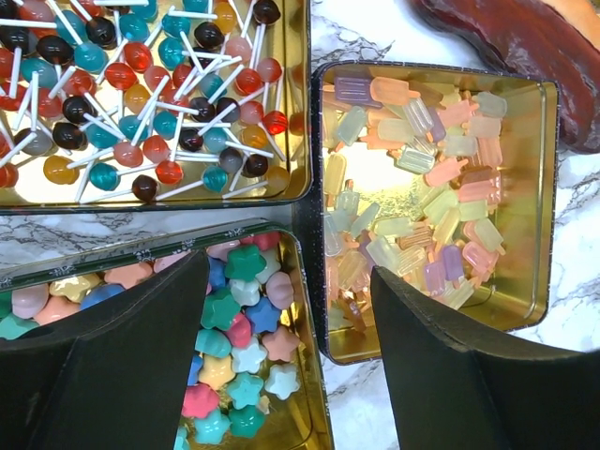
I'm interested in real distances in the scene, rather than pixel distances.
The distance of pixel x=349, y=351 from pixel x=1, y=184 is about 21.1 cm.
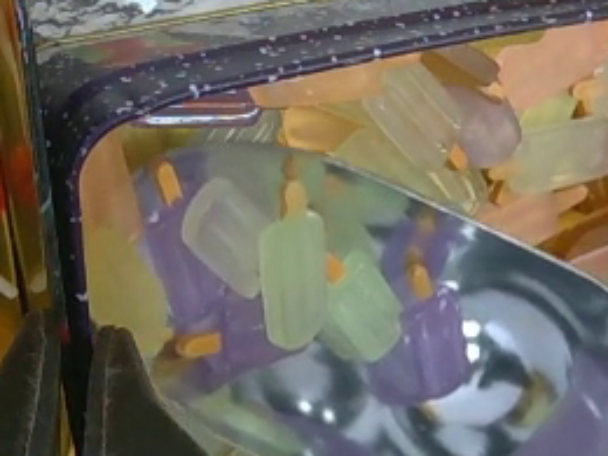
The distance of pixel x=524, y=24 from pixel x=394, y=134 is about 3.9 cm.
